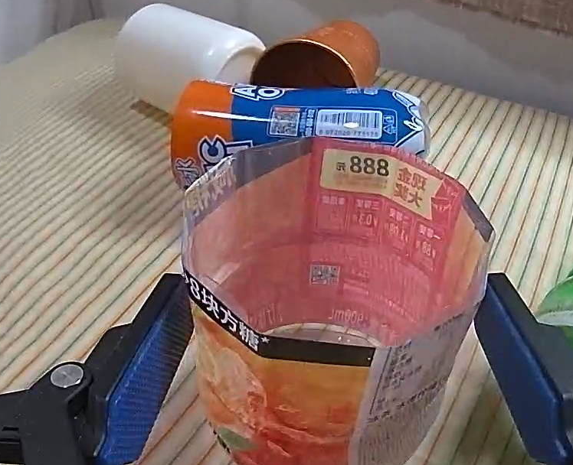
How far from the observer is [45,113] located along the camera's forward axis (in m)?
0.334

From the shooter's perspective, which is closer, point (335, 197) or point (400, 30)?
point (335, 197)

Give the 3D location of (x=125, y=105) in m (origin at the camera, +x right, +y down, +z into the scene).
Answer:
(-0.124, -0.092, 0.335)

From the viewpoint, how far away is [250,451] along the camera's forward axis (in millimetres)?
118

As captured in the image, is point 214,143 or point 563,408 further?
point 214,143

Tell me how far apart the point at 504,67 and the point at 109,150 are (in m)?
0.299

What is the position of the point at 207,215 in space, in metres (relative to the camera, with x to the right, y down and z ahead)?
(-0.020, -0.004, 0.118)

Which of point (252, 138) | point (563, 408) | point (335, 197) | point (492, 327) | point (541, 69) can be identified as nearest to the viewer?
point (563, 408)

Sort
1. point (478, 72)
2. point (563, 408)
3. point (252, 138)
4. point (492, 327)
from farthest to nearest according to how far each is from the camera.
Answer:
point (478, 72) > point (252, 138) > point (492, 327) > point (563, 408)

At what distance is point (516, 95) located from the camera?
0.331 m

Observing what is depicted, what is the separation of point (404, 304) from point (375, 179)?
0.040 meters

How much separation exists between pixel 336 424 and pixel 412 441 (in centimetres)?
3.8

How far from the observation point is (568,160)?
269 mm

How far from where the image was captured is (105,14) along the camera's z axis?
1.669 feet

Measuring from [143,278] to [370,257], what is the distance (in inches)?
5.08

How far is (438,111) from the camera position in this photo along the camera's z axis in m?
0.310

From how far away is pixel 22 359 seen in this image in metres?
0.194

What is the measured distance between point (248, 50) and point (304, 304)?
0.595 feet

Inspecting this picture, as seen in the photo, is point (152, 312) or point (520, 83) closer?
point (152, 312)

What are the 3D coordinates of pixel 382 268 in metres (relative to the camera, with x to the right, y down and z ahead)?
(0.029, 0.011, 0.141)

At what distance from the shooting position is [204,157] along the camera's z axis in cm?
22.2

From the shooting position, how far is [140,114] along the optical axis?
0.327 meters

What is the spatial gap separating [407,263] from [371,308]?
0.83 inches
